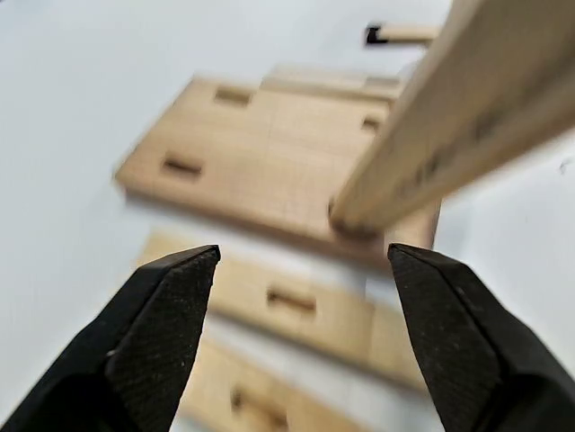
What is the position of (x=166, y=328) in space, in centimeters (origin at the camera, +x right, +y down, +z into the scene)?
(-3.1, 2.3, 6.5)

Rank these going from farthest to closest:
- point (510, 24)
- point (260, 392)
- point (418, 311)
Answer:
point (260, 392) > point (418, 311) > point (510, 24)

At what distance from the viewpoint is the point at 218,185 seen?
0.611 ft

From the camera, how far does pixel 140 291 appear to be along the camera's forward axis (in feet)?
0.206

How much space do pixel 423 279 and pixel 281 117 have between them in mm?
183

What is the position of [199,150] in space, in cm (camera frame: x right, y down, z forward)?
(-7.1, -6.1, 20.2)

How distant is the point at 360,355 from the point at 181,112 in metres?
0.223

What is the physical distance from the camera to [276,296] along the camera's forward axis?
6.16 inches

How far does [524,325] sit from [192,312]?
8.1 cm

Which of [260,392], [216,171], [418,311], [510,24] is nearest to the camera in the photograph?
[510,24]

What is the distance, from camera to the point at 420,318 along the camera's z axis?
0.248 ft

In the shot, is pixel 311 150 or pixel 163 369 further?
pixel 311 150

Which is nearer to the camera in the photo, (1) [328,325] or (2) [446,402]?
(2) [446,402]

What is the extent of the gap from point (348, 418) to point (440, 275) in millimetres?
101

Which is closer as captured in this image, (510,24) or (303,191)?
(510,24)

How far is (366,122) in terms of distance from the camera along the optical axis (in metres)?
0.216

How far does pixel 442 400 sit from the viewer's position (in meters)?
0.064

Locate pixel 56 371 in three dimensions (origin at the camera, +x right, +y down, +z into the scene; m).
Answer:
(-0.045, 0.026, 0.050)

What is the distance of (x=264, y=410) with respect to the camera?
13.4 centimetres

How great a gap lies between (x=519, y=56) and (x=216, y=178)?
16.8 cm

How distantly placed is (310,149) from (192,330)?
0.155 metres

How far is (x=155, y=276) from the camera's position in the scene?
0.067m

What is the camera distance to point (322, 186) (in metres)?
0.182
